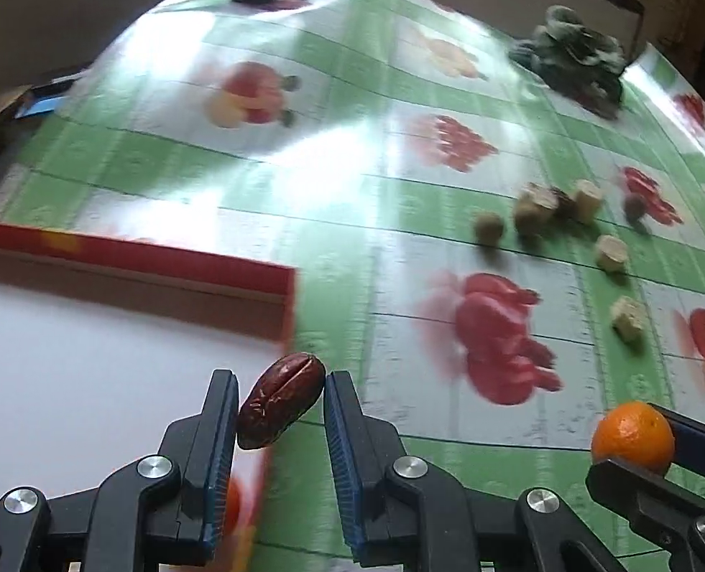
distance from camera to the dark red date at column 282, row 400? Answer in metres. 0.111m
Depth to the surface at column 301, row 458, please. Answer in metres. 0.182m
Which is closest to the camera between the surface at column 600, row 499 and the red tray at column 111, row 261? the surface at column 600, row 499
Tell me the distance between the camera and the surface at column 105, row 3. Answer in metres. 1.063m
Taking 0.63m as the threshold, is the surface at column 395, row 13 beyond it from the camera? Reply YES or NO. NO
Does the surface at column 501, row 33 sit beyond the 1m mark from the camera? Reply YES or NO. NO
